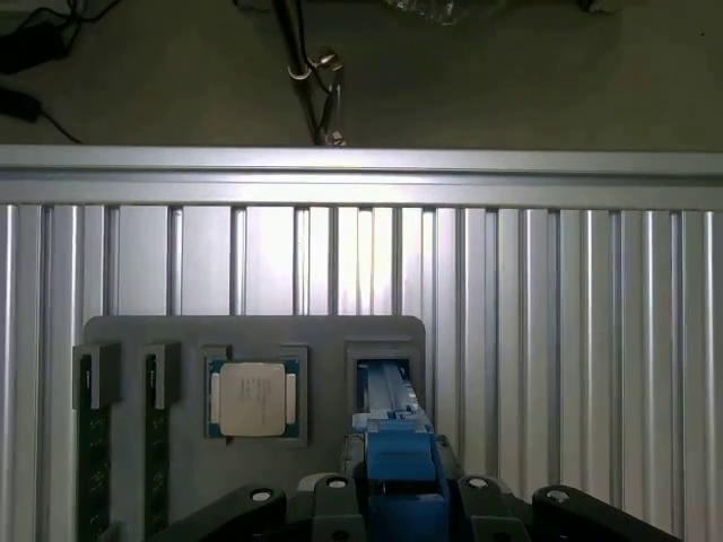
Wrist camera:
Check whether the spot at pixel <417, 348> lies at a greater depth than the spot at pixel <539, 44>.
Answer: Nope
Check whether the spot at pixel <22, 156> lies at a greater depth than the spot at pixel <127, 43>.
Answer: Nope
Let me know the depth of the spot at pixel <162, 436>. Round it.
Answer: Around 26 centimeters
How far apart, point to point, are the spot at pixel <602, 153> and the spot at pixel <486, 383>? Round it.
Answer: Around 17 centimeters
